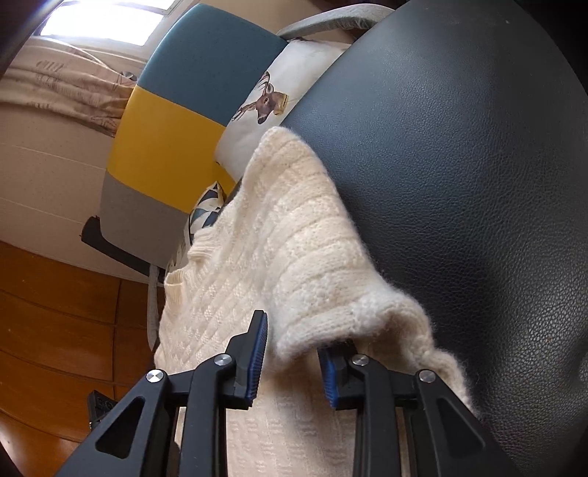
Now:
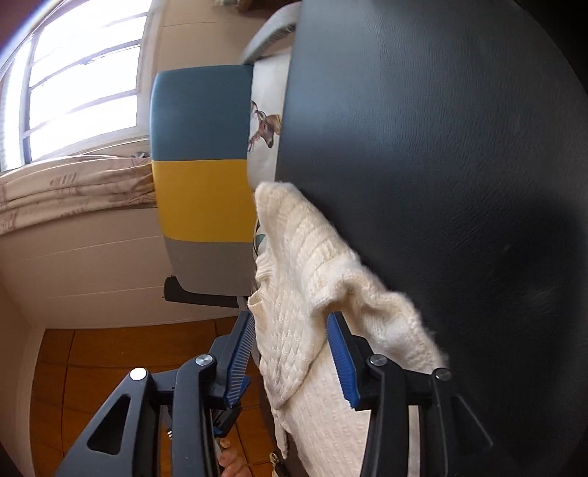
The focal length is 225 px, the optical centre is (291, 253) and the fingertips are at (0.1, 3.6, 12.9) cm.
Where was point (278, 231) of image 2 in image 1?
[271, 191]
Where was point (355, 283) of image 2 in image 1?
[413, 322]
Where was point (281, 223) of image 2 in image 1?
[285, 182]
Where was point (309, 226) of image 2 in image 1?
[332, 208]
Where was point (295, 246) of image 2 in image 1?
[294, 221]
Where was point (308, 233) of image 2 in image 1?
[328, 215]
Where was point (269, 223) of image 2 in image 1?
[263, 176]
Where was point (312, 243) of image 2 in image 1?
[332, 230]
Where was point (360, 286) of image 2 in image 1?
[417, 327]
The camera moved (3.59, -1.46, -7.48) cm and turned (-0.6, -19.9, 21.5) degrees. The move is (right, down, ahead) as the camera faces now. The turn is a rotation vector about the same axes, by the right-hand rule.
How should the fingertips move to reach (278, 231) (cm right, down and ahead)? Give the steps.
In image 1: (271, 191)
Lens distortion: small
Without the rotation = (271, 191) rotated by (0.6, 19.9, -21.5) degrees = (326, 185)
Parallax in x = 326 - 278 = 48 px
Pixels from centre = 326 - 291 = 35 px
Depth = (focal length * move right - pixels from centre * move ahead) / parallax = (225 * 3.59 - 35 * (-7.48)) / 48 = (807.75 - (-261.8)) / 48 = 1069.55 / 48 = 22.3 cm
Right of the camera = (x - centre x) * depth / focal length = (278 - 291) * 22.3 / 225 = -1.3 cm
Down from the camera = (y - centre y) * depth / focal length = (231 - 253) * 22.3 / 225 = -2.2 cm
From the fingertips = (right, down, depth) - fingertips = (-1.3, -2.2, 22.3) - (0.1, 3.6, 12.9) = (-1.4, -5.8, 9.4) cm
Would closing now pinch that exact spot? no
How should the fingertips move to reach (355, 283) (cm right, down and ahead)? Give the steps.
In image 1: (413, 322)
Lens distortion: significant, but it mostly cancels in the depth
Without the rotation = (413, 322) rotated by (0.6, 19.9, -21.5) degrees = (568, 258)
Parallax in x = 568 - 355 = 213 px
Pixels from centre = 568 - 291 = 277 px
Depth = (focal length * move right - pixels from centre * move ahead) / parallax = (225 * 3.59 - 277 * (-7.48)) / 213 = (807.75 - (-2071.96)) / 213 = 2879.71 / 213 = 13.5 cm
Right of the camera: about 4.0 cm
Down from the camera: about 1.9 cm
From the fingertips = (right, down, depth) - fingertips = (4.0, 1.9, 13.5) - (0.1, 3.6, 12.9) = (3.9, -1.7, 0.6) cm
Would closing now pinch that exact spot? maybe
